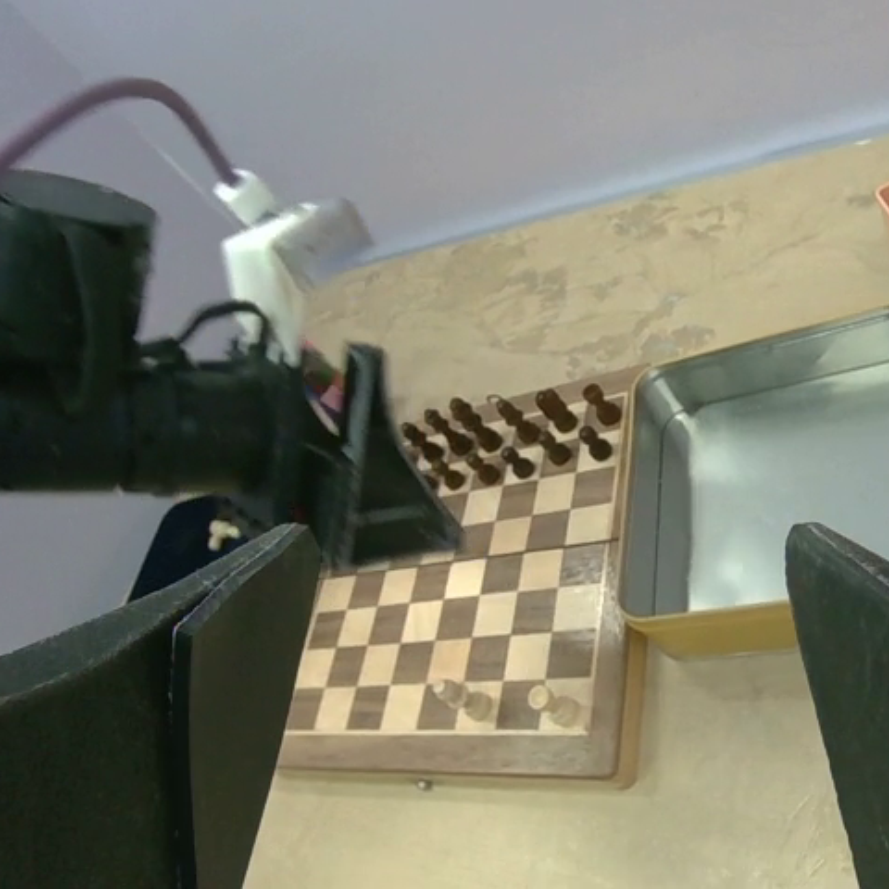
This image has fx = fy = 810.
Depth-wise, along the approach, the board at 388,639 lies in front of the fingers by 17.0 cm.
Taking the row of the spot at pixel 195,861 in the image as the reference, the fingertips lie above it.
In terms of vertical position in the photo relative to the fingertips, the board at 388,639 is further down.
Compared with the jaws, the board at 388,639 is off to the left.
